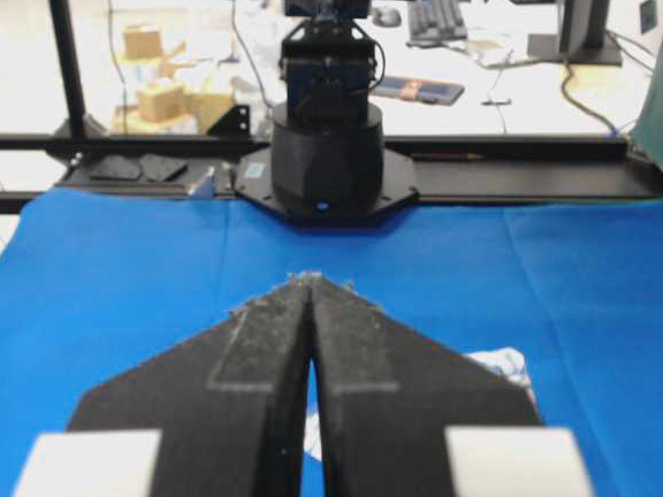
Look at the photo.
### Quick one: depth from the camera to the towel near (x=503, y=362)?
~59.1 cm

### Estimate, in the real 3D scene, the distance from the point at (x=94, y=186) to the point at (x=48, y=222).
~12.8 cm

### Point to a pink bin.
not in view

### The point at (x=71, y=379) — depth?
~58.3 cm

